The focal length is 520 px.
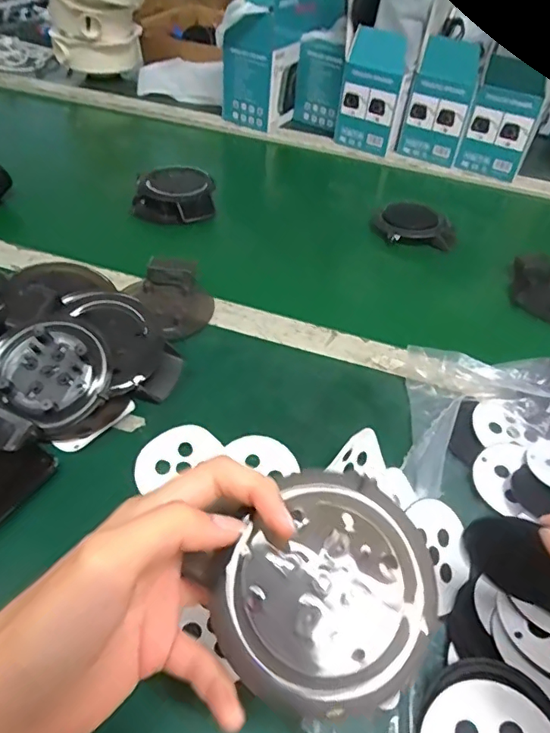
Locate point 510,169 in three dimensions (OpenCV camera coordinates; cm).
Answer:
(32.4, -27.0, 71.9)

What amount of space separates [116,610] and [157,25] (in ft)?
3.49

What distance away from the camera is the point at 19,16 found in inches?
43.98

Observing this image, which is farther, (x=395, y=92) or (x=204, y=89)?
(x=204, y=89)

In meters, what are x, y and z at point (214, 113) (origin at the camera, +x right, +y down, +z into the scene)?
(-0.097, -0.401, 0.830)

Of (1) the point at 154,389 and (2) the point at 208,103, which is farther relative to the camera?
(2) the point at 208,103

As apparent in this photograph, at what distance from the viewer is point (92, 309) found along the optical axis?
0.41 m

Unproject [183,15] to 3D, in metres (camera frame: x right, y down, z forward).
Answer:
(-0.178, -0.685, 1.020)

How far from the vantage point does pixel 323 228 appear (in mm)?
917

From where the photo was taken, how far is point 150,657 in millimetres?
212

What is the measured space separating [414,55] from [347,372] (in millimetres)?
494

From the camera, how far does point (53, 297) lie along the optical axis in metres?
0.41

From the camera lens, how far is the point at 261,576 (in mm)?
211

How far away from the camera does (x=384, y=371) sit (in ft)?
1.44

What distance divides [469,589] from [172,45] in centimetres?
103.4

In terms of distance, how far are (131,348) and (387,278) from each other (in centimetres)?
65.4

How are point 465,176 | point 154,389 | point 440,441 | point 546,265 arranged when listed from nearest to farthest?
point 440,441 → point 154,389 → point 546,265 → point 465,176

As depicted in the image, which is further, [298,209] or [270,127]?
[298,209]

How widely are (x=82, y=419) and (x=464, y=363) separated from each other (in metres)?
0.28

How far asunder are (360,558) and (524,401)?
224mm

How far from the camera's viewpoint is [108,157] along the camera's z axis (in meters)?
0.96

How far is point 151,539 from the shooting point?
0.584 ft

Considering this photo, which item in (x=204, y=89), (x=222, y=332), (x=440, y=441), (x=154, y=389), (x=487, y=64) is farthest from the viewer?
(x=204, y=89)
